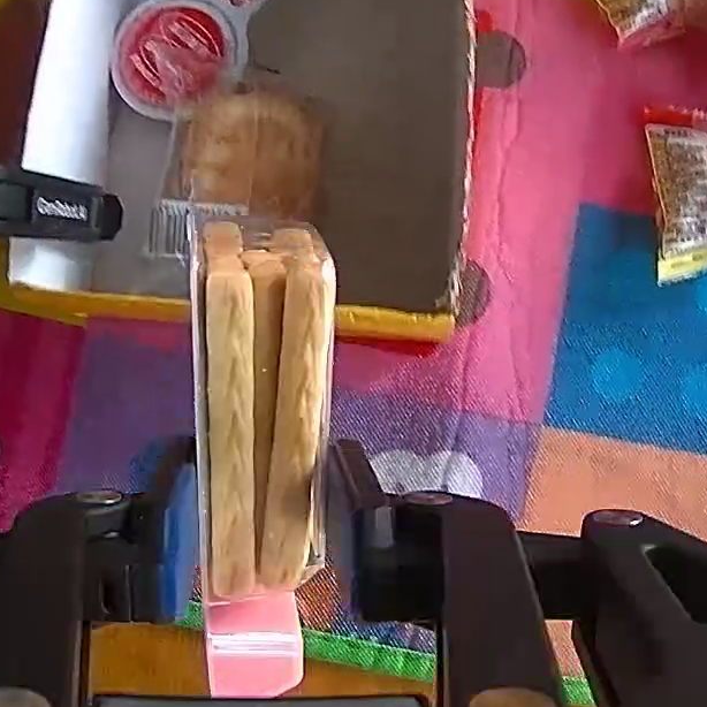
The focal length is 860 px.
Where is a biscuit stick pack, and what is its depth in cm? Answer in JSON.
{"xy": [264, 286], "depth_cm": 12.1}
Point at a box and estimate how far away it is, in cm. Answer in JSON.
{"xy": [366, 31], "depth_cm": 35.5}
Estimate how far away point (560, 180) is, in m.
0.351
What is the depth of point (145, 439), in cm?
35.6
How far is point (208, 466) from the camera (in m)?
0.122
